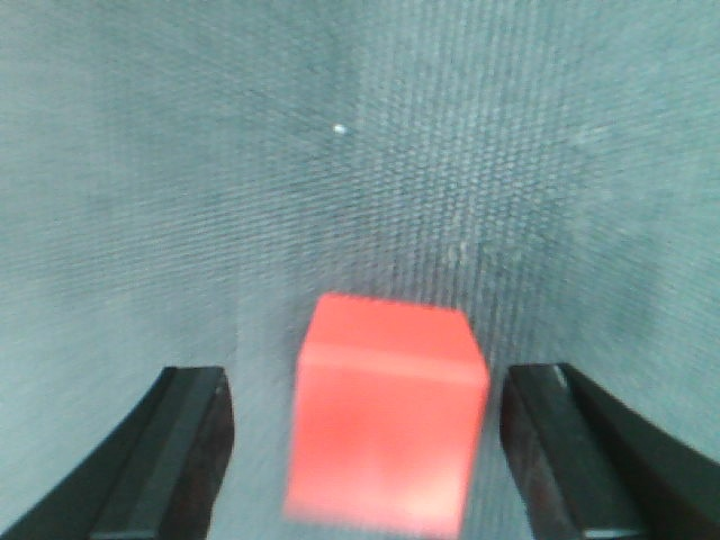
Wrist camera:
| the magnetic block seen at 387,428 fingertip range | 0.8 inches. |
